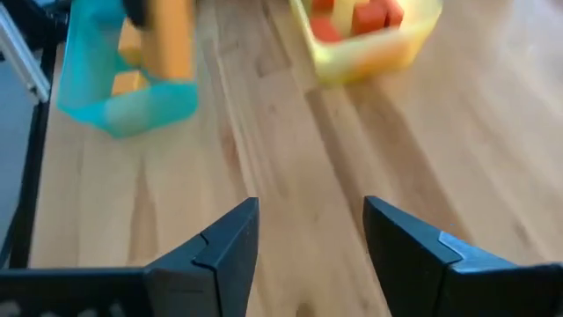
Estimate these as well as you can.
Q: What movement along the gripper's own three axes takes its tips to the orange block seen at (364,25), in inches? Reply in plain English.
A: 3.1 inches right, 3.3 inches up and 10.3 inches forward from the fingertips.
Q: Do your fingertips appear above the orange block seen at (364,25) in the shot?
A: No.
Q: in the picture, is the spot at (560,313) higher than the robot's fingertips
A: No.
